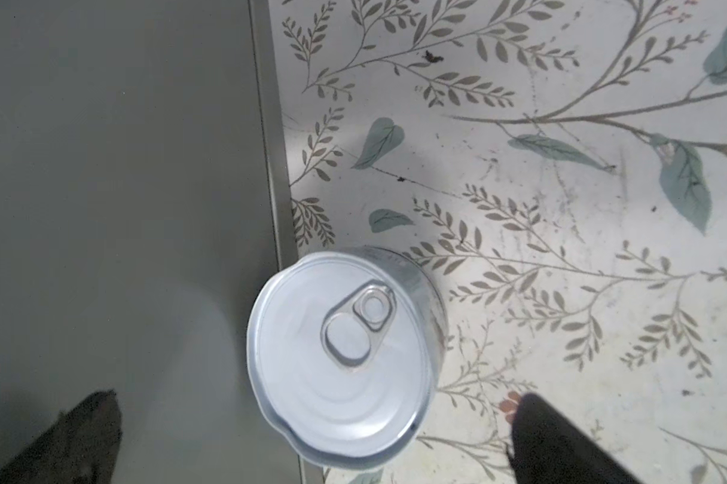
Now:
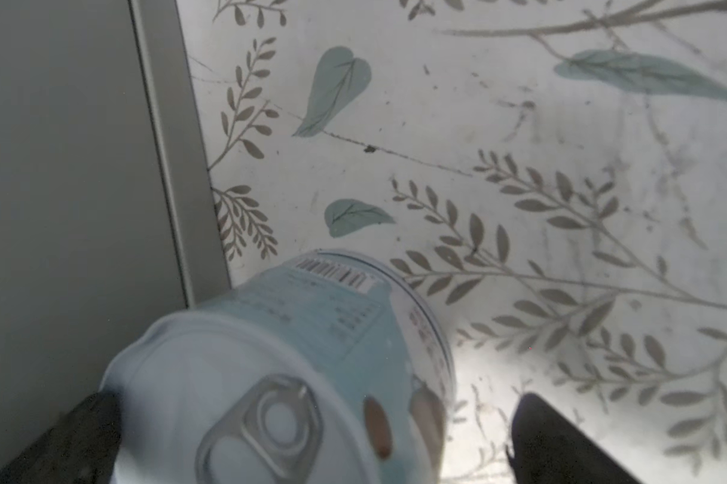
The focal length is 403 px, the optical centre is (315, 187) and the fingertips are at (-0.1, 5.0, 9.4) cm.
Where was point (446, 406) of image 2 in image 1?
[444, 336]
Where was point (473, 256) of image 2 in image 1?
[460, 245]
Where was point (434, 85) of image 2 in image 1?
[441, 145]
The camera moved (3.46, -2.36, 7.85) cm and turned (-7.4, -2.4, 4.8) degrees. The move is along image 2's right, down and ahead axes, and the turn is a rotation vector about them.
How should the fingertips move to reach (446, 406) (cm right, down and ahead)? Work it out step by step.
Same point in image 1: (444, 336)
Lens distortion: small
With the camera's turn undone = (444, 336) rotated by (7.4, 2.4, -4.8) degrees = (467, 269)
Parallax in y = 269 − 406 = -137 px
Pixels from centre = 269 − 187 = 82 px
Depth = (focal length × move down − pixels from centre × move ahead) ÷ parallax = (403 × (-2.36) − 82 × 7.85) ÷ (-137) = (-951.08 − 643.7) ÷ (-137) = -1594.78 ÷ (-137) = 11.6 cm
Right of the camera ≈ 3.8 cm
Down from the camera ≈ 5.9 cm
Offset = (right, down, depth) − fingertips = (3.8, 5.9, 11.6) − (-0.1, 5.0, 9.4) = (3.9, 0.9, 2.2) cm
If I closed now, would that point be between the fingertips? no
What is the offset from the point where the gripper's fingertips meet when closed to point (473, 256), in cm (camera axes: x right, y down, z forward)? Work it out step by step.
Same point in image 1: (460, 245)
Lens distortion: small
With the camera's turn undone = (460, 245) rotated by (7.4, 2.4, -4.8) degrees = (480, 180)
Parallax in y = 180 − 256 = -76 px
Pixels from centre = 180 − 187 = -7 px
Depth = (focal length × move down − pixels from centre × move ahead) ÷ parallax = (403 × (-2.36) − (-7) × 7.85) ÷ (-76) = (-951.08 − (-54.95)) ÷ (-76) = -896.13 ÷ (-76) = 11.8 cm
Right of the camera = (x − centre x) × depth ÷ focal length = (473 − 315) × 11.8 ÷ 403 = 4.6 cm
Down from the camera = (y − centre y) × depth ÷ focal length = (256 − 187) × 11.8 ÷ 403 = 2.0 cm
Offset = (right, down, depth) − fingertips = (4.6, 2.0, 11.8) − (-0.1, 5.0, 9.4) = (4.7, -3.0, 2.4) cm
If I closed now, would that point be between the fingertips? no
